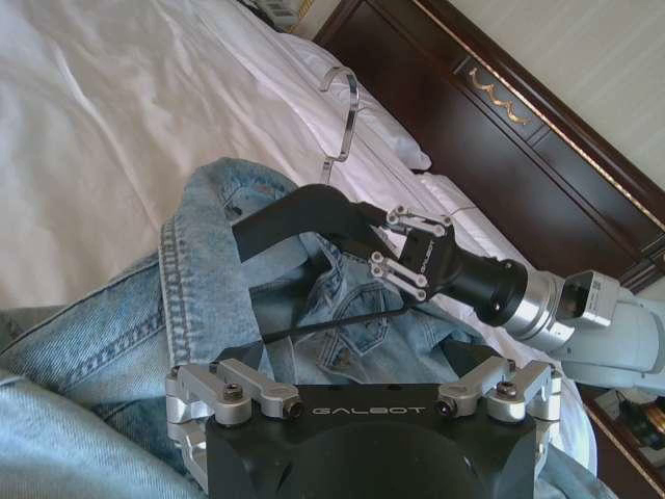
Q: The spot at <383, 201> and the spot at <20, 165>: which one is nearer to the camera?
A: spot at <20, 165>
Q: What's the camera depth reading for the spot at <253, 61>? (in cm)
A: 111.9
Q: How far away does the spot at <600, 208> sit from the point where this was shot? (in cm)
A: 164.3
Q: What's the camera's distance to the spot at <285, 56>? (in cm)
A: 125.9
